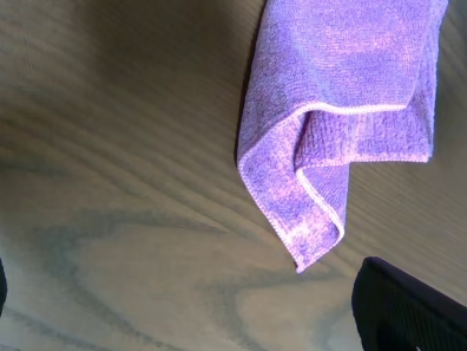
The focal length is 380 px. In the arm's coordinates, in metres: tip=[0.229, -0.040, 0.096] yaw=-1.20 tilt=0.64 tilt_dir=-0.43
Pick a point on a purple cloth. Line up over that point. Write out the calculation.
Purple cloth: at (340, 106)
Where the gripper would land: (72, 200)
Offset right in the image ~ 0.145 m
Offset up in the image ~ 0.050 m
Image right, in the arm's axes = (cos(yaw), sin(yaw)) = (cos(-1.20), sin(-1.20)) = (0.362, -0.932)
Image up, in the arm's axes = (-sin(yaw), cos(yaw)) = (0.932, 0.362)
Move = offset right * image right + offset up * image up = 0.145 * (0.362, -0.932) + 0.050 * (0.932, 0.362) = (0.099, -0.117) m
Target = tip + move = (0.229, -0.040) + (0.099, -0.117) = (0.328, -0.157) m
Distance to move = sqrt(0.099**2 + (-0.117)**2) = 0.153 m
Lined up already (within 0.02 m)? 0.153 >= 0.02, so no
